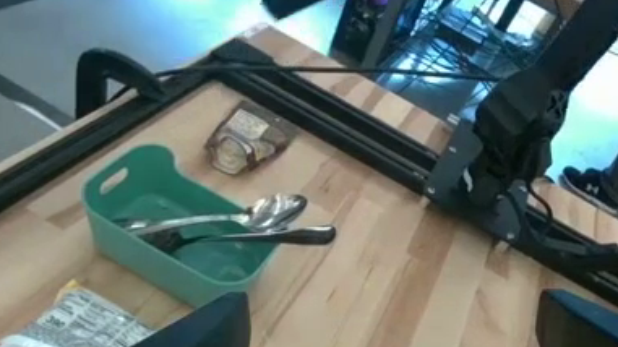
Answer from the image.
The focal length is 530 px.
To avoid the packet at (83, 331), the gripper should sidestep right.
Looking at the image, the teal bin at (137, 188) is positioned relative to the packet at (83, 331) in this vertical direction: up.
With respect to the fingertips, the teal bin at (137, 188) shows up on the left side of the frame.
